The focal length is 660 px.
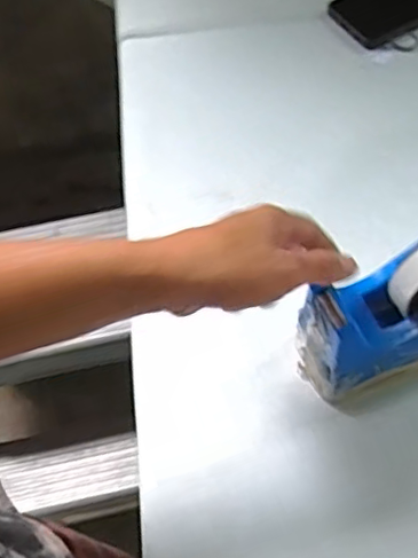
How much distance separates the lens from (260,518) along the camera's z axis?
1.402 ft

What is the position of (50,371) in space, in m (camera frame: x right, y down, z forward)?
(-0.242, 0.142, 1.034)

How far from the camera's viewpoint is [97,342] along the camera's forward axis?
0.975 meters

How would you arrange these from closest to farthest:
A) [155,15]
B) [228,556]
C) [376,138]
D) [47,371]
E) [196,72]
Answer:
[228,556] → [376,138] → [196,72] → [155,15] → [47,371]

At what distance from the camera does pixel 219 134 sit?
0.613 metres

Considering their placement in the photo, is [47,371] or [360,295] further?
[47,371]

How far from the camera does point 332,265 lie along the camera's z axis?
377mm

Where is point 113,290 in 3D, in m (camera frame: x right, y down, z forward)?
(-0.048, 0.005, 0.335)

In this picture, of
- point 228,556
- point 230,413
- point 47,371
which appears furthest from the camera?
point 47,371

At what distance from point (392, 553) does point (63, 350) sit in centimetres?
66.6

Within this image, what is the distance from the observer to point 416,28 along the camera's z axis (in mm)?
646

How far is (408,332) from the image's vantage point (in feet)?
1.394

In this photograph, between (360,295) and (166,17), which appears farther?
(166,17)

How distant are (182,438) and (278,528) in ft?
0.289

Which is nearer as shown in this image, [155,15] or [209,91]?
[209,91]

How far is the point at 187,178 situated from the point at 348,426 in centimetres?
26.7

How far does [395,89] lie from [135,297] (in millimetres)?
395

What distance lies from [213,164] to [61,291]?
30.4 cm

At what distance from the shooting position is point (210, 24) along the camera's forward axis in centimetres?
70.9

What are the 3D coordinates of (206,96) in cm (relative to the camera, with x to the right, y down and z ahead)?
(-0.2, -17.7, 63.1)

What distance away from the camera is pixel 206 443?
0.460 metres

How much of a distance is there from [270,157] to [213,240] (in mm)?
273

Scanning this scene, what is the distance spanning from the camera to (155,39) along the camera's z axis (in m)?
0.680
